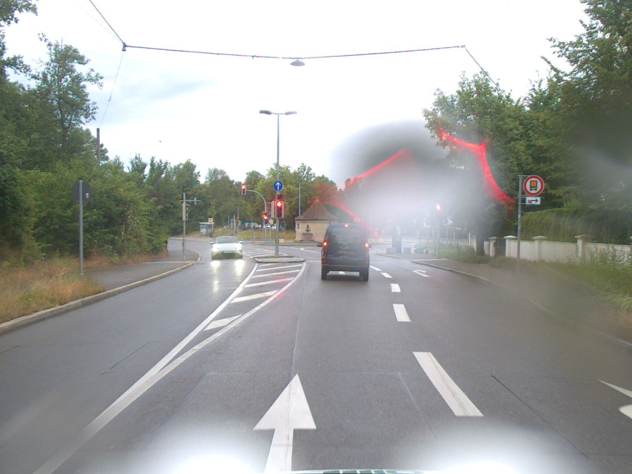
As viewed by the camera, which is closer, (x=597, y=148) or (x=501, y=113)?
(x=597, y=148)

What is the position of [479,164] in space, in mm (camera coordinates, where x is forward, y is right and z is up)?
(31179, 8082, 3411)

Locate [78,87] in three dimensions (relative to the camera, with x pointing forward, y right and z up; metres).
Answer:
(46.55, -17.11, 10.27)

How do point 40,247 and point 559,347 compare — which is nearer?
point 559,347

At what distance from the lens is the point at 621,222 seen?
1988cm

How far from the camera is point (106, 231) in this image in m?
32.0

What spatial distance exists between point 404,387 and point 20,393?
3928 millimetres

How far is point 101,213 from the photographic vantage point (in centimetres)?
3095

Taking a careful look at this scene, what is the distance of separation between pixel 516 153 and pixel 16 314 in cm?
2742

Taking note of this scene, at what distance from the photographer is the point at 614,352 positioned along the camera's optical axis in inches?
341

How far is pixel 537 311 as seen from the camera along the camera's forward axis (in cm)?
1319

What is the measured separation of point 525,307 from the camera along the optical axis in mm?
13848

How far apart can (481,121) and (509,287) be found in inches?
591

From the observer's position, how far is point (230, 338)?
9.54 meters

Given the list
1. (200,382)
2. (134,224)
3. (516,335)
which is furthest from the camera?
(134,224)

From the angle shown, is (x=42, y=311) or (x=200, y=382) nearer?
(x=200, y=382)

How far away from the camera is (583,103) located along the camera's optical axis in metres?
20.2

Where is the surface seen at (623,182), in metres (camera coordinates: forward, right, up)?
(19.14, 9.38, 1.59)

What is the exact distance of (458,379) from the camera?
6730mm

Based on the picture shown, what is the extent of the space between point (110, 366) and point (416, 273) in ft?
61.6

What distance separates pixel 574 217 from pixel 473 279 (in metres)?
4.52

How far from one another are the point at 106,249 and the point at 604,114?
75.8 feet

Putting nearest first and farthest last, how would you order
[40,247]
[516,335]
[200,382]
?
1. [200,382]
2. [516,335]
3. [40,247]
